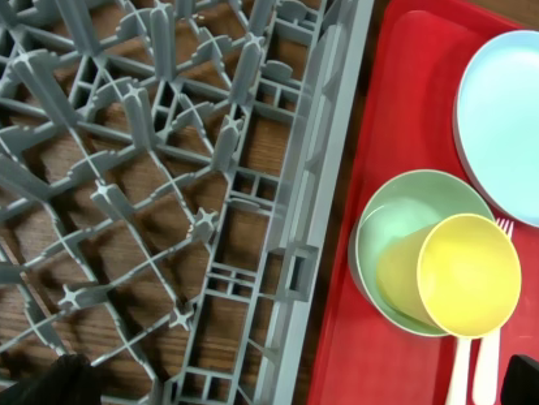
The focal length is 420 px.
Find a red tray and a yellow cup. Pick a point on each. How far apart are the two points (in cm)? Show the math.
Red tray: pixel (383, 367), depth ≈ 33.2 cm
Yellow cup: pixel (449, 267), depth ≈ 32.0 cm
Gap in the image plane ≈ 9.3 cm
Depth gap = 33.2 − 32.0 = 1.2 cm
Total distance = √(gap in the image plane² + depth gap²) = √(9.3² + 1.2²) = 9.4 cm
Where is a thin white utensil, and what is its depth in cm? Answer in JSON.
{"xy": [484, 387], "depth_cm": 34.5}
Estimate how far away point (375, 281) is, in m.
0.325
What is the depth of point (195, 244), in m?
0.301
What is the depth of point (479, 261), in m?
0.296
